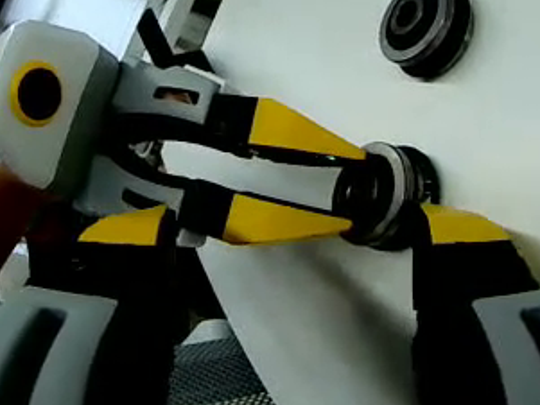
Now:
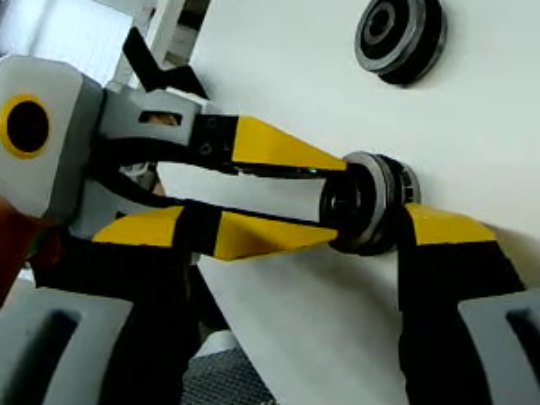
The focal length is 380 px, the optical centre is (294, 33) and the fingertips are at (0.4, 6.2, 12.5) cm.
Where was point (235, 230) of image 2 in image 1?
[246, 214]
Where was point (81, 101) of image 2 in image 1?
[96, 72]
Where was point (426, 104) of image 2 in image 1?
[449, 99]
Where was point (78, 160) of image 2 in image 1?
[88, 132]
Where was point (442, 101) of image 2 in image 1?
[465, 97]
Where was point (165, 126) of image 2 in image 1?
[181, 103]
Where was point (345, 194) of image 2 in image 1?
[361, 185]
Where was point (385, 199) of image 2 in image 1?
[403, 192]
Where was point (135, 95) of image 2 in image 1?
[151, 71]
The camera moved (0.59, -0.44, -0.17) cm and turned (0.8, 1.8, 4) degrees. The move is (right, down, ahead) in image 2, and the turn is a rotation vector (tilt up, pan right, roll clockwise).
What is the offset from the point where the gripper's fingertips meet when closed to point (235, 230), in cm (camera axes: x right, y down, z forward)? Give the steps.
Match in image 1: (246, 214)
Lens distortion: too large to triangulate
Depth ≈ 13.2 cm
Right of the camera ≈ -2.3 cm
Down from the camera ≈ 7.6 cm
Offset = (right, down, depth) - fingertips = (-2.3, 7.6, 13.2) - (0.4, 6.2, 12.5) = (-2.7, 1.4, 0.7) cm
Would closing now pinch that exact spot? maybe
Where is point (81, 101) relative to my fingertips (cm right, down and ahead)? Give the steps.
Match in image 1: (96, 72)
Lens distortion: too large to triangulate
Depth ≈ 15.5 cm
Right of the camera ≈ -9.9 cm
Down from the camera ≈ 3.1 cm
Offset = (right, down, depth) - fingertips = (-9.9, 3.1, 15.5) - (0.4, 6.2, 12.5) = (-10.3, -3.1, 3.0) cm
Would closing now pinch that exact spot? no
